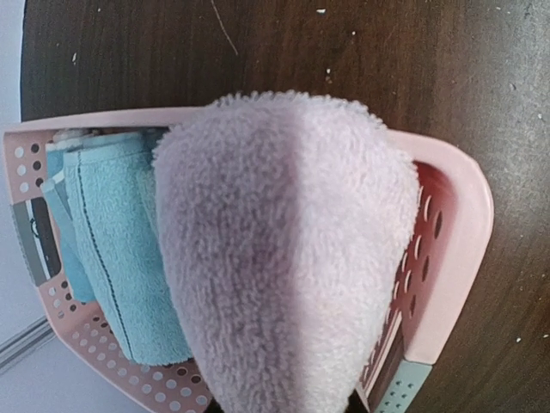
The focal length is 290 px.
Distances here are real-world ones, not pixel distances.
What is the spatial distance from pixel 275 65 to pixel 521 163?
143mm

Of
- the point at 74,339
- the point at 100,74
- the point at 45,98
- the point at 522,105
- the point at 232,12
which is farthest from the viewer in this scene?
the point at 45,98

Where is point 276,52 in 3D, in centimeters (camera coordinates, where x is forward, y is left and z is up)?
(14.3, 0.3, 9.0)

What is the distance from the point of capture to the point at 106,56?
0.611ft

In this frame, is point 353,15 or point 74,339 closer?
point 353,15

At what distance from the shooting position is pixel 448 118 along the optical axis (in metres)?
0.122

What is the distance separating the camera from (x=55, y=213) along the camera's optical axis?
176 millimetres

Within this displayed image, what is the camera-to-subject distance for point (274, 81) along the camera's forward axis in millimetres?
149

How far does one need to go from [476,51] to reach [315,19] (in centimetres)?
8.5

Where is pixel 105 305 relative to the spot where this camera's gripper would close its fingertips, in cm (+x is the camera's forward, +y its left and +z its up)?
(6.7, 11.8, -0.6)

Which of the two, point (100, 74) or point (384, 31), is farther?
point (100, 74)

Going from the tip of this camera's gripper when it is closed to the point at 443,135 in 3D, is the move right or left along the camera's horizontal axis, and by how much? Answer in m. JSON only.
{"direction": "right", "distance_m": 0.079}

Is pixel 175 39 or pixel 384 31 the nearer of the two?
pixel 384 31

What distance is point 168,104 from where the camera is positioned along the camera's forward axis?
0.586 ft

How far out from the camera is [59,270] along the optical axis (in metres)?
0.221

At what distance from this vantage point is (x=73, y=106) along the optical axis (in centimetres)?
21.9

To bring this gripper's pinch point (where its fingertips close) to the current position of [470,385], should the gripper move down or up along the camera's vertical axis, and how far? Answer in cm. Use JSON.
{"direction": "down", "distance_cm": 7.6}

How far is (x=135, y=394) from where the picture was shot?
0.182 metres

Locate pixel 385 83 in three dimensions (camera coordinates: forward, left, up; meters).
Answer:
(0.128, -0.052, 0.066)

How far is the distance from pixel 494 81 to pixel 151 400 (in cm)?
30.6

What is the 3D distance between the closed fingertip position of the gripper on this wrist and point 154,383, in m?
0.170

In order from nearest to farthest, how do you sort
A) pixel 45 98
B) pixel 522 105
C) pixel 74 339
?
pixel 522 105 → pixel 74 339 → pixel 45 98

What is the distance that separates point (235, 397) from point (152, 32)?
0.719 ft

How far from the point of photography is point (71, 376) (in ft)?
1.080

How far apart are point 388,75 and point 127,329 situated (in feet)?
0.720

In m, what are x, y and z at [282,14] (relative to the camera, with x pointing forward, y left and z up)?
(0.134, 0.000, 0.111)

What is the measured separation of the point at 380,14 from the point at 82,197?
18.3cm
